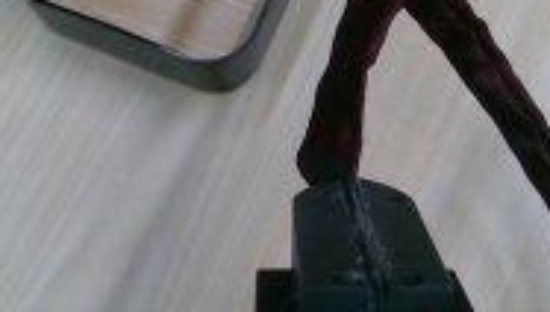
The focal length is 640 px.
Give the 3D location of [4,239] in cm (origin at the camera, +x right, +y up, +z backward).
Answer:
(-10.1, -3.1, -23.8)

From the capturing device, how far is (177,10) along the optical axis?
0.825ft

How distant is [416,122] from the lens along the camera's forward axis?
9.74 inches

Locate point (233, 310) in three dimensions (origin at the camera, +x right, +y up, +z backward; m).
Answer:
(-0.015, -0.056, -0.229)

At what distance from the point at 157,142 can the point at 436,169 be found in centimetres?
10.7

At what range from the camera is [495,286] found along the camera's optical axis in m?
0.229

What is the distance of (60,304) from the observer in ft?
0.759

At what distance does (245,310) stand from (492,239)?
0.312 ft

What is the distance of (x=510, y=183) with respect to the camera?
9.44 inches

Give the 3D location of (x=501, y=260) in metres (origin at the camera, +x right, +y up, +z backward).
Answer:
(0.084, -0.039, -0.232)

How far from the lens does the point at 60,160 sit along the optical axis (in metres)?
0.246

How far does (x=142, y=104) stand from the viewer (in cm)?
25.2

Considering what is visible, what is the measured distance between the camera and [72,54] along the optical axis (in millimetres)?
258

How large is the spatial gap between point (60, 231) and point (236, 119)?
0.257 ft

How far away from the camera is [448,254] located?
233mm
